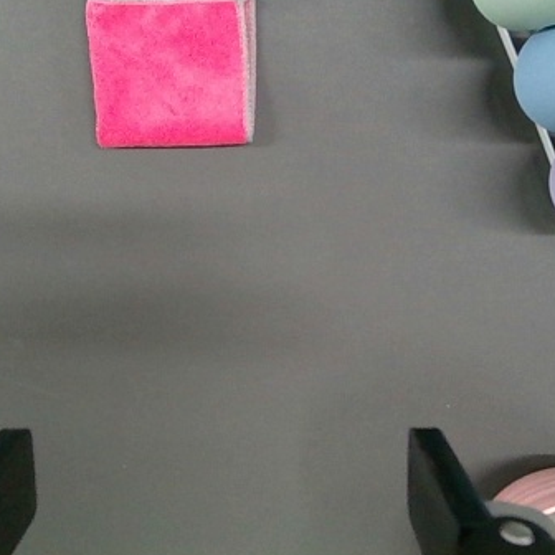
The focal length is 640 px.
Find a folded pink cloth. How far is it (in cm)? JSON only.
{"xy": [172, 68], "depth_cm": 48.3}
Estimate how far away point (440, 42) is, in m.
0.486
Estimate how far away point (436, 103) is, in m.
0.497
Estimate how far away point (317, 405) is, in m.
0.565
